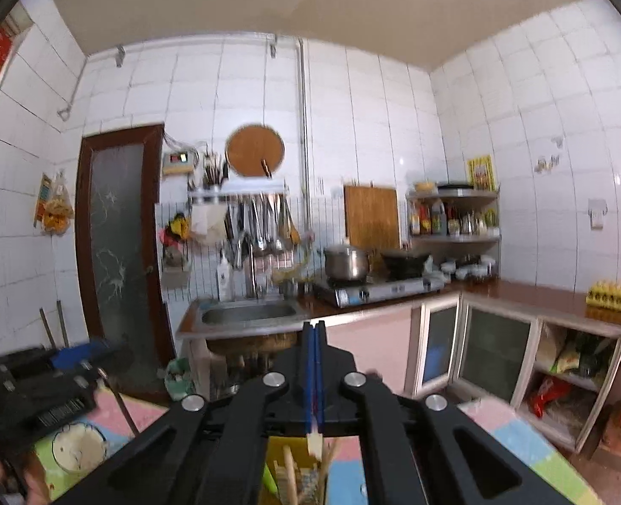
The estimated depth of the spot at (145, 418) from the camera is 38 cm.
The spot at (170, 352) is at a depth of 142 cm.
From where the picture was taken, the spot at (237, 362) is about 151 cm away.
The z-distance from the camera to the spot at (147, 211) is 135 cm.
